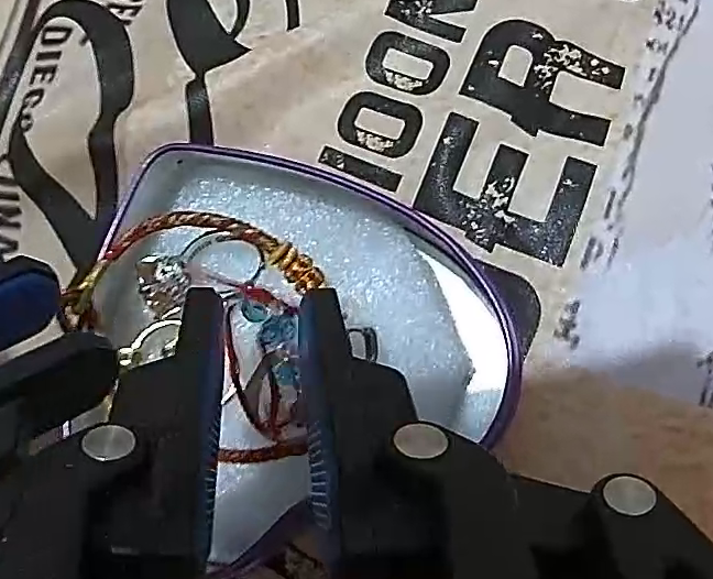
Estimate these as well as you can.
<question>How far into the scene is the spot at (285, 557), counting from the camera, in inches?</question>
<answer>approximately 6.4 in</answer>
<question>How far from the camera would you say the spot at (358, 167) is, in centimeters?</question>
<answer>approximately 17.6 cm</answer>
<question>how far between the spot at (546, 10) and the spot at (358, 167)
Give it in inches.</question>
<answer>approximately 2.7 in</answer>
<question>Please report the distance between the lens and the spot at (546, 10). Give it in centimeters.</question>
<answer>approximately 17.2 cm</answer>
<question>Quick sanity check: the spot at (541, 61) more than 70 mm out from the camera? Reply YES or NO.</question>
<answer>YES</answer>
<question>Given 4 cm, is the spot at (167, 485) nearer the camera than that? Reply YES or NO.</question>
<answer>NO</answer>
